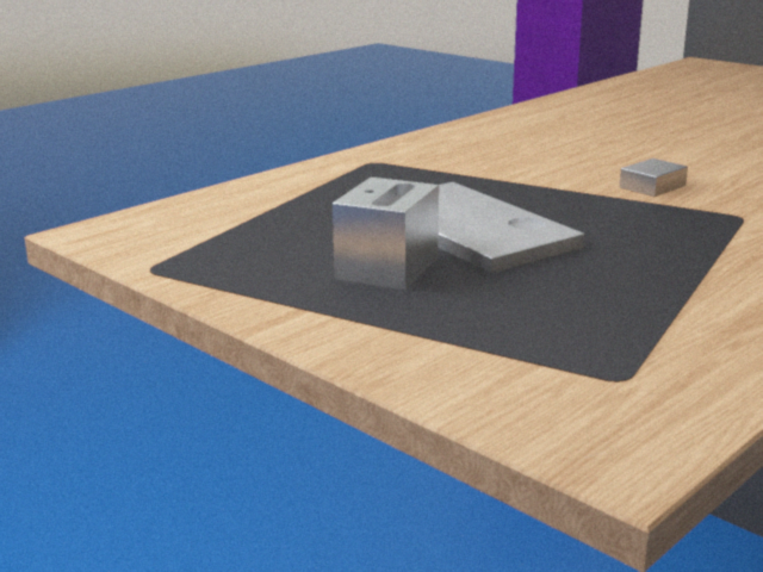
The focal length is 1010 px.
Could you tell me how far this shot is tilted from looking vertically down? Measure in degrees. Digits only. 67
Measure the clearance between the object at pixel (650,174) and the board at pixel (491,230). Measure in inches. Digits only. 6.1
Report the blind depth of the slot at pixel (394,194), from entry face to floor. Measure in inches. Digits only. 0.4
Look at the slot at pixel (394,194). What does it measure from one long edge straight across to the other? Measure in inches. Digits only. 0.7
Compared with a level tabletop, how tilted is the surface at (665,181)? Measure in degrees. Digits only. 89
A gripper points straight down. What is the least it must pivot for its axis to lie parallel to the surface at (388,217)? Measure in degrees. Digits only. 0
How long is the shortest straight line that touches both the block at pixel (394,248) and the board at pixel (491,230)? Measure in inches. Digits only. 0.6
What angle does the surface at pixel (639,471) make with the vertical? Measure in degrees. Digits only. 90
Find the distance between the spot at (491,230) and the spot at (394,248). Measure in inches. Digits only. 5.1
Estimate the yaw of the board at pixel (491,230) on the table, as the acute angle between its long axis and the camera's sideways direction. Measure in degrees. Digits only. 56
